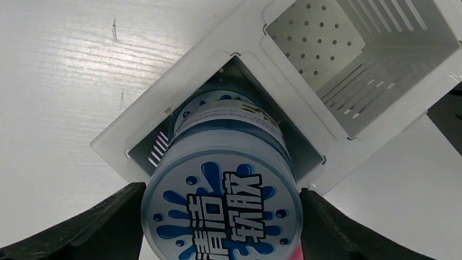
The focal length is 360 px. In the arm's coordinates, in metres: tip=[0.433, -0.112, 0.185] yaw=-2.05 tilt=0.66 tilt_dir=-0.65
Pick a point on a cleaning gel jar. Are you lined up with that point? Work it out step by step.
Cleaning gel jar: pixel (221, 222)
Going straight down, the gripper lands at: (222, 194)
Gap right in the image: about -0.002 m
Gap up in the image: about -0.002 m
Image right, in the arm's axes = (cos(yaw), sin(yaw)) = (cos(-2.05), sin(-2.05)) = (-0.461, -0.887)
Image up, in the arm's axes = (-sin(yaw), cos(yaw)) = (0.887, -0.461)
Move = gap right * image right + gap up * image up = -0.002 * (-0.461, -0.887) + (-0.002) * (0.887, -0.461) = (-0.001, 0.003) m
Goal = tip + move = (0.433, -0.112) + (-0.001, 0.003) = (0.432, -0.109) m
Length of the move = sqrt((-0.001)^2 + 0.003^2) = 0.003 m
Lined up (within 0.02 m)? 0.003 < 0.02, so yes
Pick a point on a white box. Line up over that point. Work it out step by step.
White box: pixel (184, 79)
Going straight down, the gripper lands at: (222, 194)
Gap right in the image: about -0.015 m
Gap up in the image: about 0.046 m
Image right, in the arm's axes = (cos(yaw), sin(yaw)) = (cos(-2.05), sin(-2.05)) = (-0.461, -0.887)
Image up, in the arm's axes = (-sin(yaw), cos(yaw)) = (0.887, -0.461)
Move = gap right * image right + gap up * image up = -0.015 * (-0.461, -0.887) + 0.046 * (0.887, -0.461) = (0.048, -0.008) m
Goal = tip + move = (0.433, -0.112) + (0.048, -0.008) = (0.481, -0.120) m
Length of the move = sqrt(0.048^2 + (-0.008)^2) = 0.049 m
Lined up to begin with (within 0.02 m)? 0.049 >= 0.02, so no
